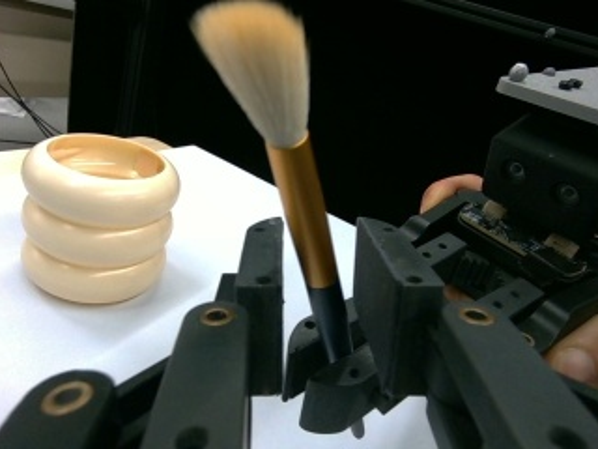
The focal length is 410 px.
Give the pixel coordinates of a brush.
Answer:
(294, 176)

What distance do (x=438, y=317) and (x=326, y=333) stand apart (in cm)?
3.9

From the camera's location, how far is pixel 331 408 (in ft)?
0.35

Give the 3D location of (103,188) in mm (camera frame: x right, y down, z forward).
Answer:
(-120, -22, 245)

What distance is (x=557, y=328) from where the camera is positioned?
131 millimetres

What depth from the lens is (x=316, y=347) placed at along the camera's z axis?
116mm

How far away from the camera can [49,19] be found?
4.748ft

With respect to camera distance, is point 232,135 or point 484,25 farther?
point 232,135

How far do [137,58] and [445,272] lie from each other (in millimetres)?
1361

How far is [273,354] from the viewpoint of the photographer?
7.6 cm

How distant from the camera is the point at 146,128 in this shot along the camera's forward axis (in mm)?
1400

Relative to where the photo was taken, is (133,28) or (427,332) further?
(133,28)

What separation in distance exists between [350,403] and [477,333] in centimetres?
5.4

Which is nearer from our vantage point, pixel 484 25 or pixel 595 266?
pixel 595 266

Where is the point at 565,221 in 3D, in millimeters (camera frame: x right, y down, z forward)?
(93, -1, 144)

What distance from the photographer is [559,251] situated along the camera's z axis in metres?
0.15

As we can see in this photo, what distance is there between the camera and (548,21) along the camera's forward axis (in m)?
0.81

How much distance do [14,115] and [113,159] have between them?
88.16 inches
